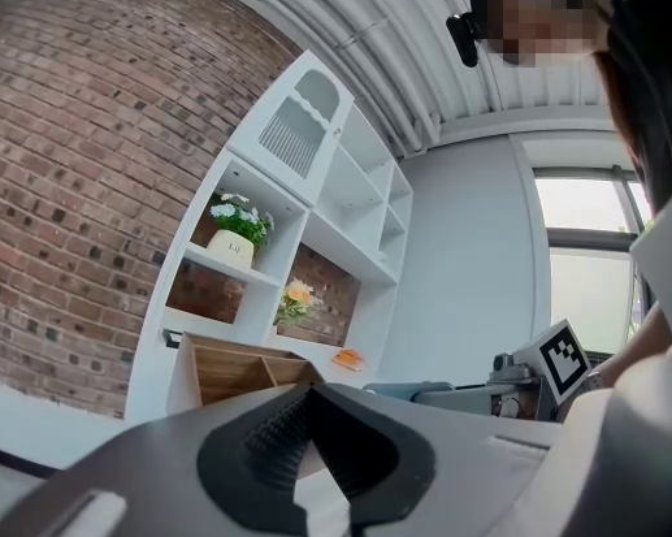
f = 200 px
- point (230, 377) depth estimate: 20 cm
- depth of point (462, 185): 144 cm
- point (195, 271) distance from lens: 60 cm
